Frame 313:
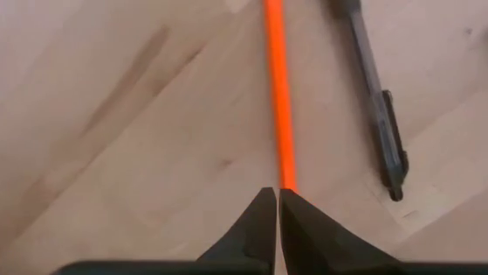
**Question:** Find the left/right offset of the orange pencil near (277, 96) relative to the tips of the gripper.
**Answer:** Right 0.6cm.

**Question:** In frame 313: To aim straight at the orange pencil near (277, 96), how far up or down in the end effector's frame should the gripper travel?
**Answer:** Up 3.5cm.

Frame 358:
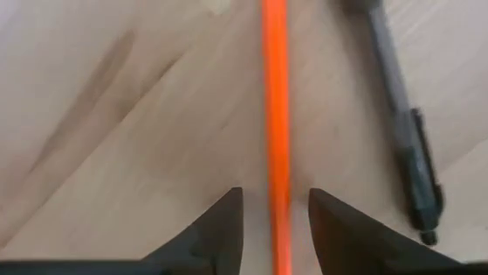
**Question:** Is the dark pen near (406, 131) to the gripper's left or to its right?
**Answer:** Right.

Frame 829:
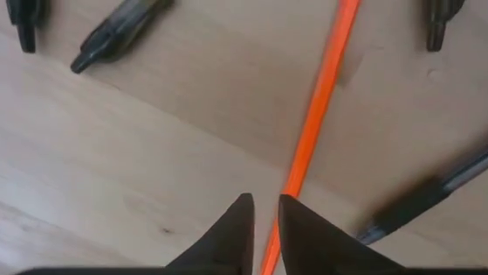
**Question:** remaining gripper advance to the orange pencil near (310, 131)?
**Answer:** Approx. 3.9cm.

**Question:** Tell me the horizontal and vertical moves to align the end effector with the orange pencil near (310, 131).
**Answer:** Right 2.3cm, up 1.8cm.

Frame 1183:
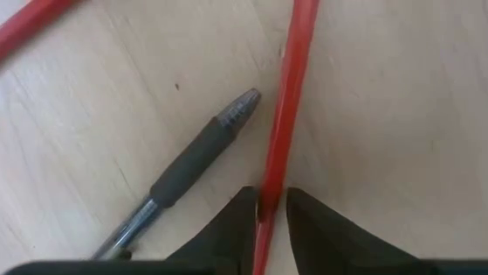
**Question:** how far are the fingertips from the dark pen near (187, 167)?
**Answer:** Approx. 3.5cm.

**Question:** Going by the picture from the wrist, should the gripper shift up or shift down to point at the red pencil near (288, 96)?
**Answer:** Up.

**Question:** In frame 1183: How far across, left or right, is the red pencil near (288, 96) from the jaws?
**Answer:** Right 0.5cm.

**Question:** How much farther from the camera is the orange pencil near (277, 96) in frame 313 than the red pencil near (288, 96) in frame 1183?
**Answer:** 3.8cm.

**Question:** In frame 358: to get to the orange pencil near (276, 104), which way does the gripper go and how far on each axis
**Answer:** Right 0.2cm, up 3.7cm, forward 0.9cm.

